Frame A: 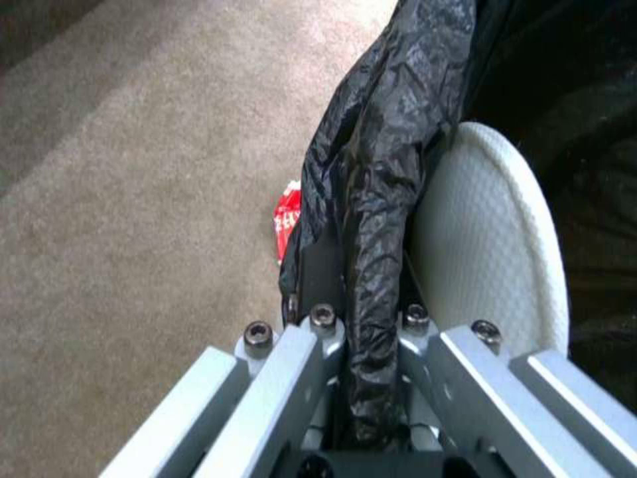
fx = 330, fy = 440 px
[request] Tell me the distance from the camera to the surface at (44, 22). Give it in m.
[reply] 0.562 meters.
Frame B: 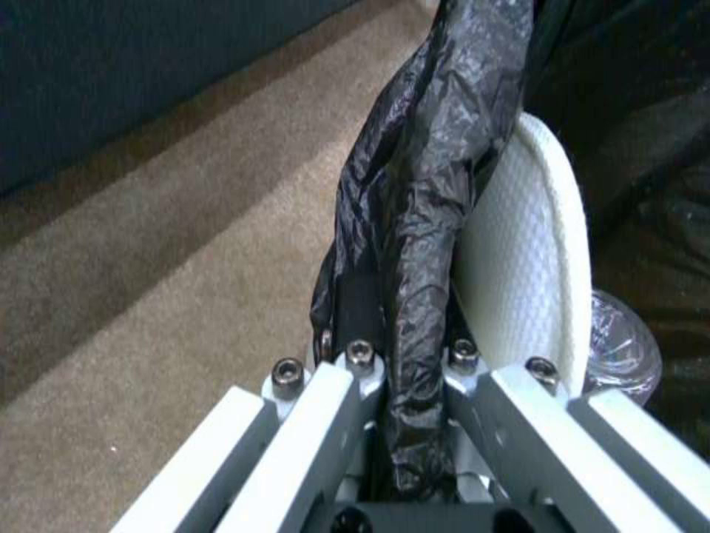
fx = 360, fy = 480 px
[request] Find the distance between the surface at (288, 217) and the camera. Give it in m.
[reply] 0.499 meters.
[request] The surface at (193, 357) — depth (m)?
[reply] 0.398 meters.
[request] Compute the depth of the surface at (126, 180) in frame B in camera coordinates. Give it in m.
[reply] 0.459 meters.
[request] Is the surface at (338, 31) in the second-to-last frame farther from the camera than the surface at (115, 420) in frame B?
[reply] Yes.
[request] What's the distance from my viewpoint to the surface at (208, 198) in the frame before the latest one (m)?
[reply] 0.513 meters.
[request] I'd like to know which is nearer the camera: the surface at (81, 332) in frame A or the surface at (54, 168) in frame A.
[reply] The surface at (81, 332) in frame A.
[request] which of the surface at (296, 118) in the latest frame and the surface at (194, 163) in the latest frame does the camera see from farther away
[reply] The surface at (296, 118) in the latest frame.
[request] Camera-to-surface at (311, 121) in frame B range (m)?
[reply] 0.579 meters.
